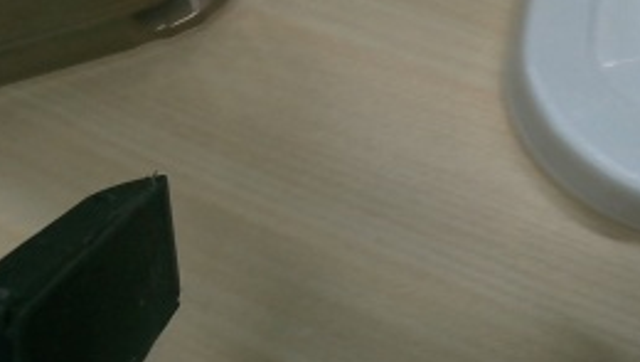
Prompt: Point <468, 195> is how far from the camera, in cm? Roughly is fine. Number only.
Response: 12

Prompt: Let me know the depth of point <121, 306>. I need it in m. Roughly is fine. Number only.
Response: 0.07

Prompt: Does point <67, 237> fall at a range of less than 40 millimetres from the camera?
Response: Nope

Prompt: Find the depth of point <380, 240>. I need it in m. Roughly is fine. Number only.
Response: 0.12

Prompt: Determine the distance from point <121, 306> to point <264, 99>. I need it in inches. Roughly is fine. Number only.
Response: 3

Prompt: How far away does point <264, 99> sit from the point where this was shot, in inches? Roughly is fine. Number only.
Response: 6

